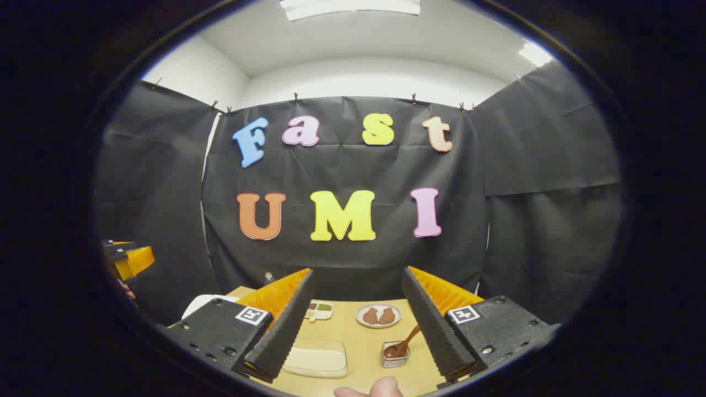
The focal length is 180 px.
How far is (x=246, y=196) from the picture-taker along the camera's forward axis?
0.902 metres

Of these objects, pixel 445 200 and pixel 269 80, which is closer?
pixel 445 200

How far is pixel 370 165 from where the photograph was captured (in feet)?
3.335

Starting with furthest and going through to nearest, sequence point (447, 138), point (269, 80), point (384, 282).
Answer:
point (269, 80) → point (447, 138) → point (384, 282)

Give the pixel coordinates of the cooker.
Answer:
(201,304)

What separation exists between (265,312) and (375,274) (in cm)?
95.8

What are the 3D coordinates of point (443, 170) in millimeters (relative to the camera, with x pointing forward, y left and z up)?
(992, -549, 229)

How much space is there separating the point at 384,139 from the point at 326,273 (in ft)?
3.207

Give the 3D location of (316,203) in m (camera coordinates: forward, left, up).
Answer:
(0.978, 0.218, -0.004)

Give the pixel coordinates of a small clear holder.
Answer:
(395, 354)

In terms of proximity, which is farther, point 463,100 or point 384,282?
point 463,100

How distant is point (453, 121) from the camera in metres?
1.059

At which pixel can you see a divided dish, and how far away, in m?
(319, 311), 0.673 m

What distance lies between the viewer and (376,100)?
3.537ft

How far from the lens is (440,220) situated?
960mm

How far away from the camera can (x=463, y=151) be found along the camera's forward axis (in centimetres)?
100.1

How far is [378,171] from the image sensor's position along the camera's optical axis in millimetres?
1018

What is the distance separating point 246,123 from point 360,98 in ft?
2.738

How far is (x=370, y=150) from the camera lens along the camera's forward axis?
1027mm

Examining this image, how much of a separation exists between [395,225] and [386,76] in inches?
60.21
